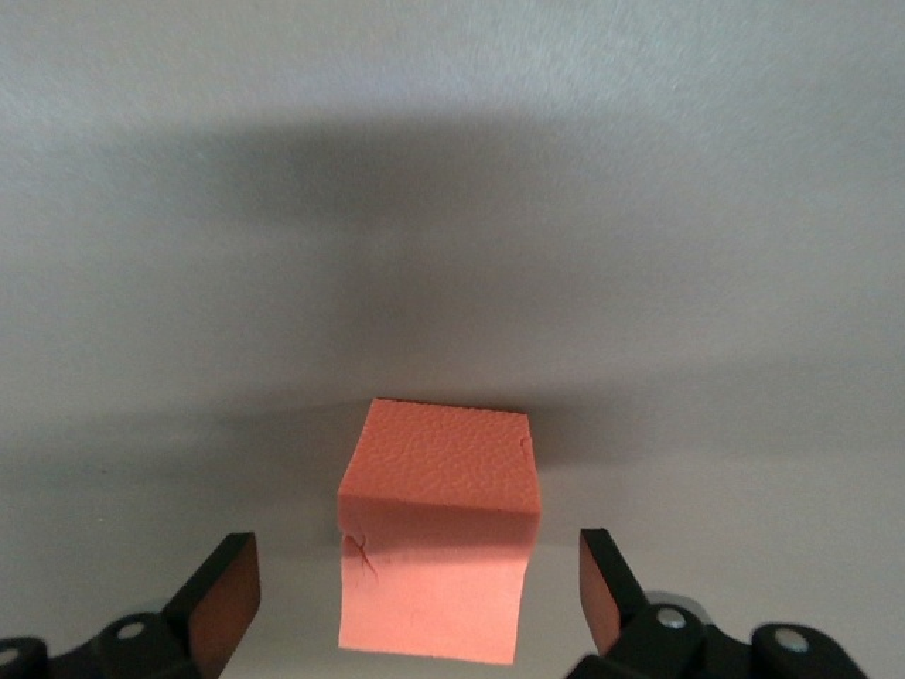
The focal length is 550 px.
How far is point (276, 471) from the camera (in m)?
0.223
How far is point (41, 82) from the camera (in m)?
0.171
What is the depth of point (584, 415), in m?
0.207
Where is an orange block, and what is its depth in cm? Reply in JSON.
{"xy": [439, 488], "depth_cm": 16.2}
